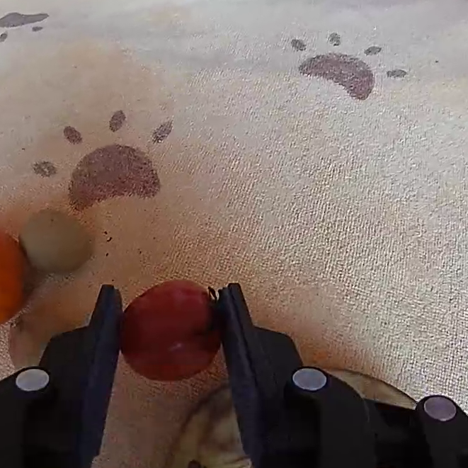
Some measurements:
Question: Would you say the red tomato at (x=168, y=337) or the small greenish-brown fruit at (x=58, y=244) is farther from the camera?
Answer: The small greenish-brown fruit

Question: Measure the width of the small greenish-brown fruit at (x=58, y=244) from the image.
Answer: Roughly 2.8cm

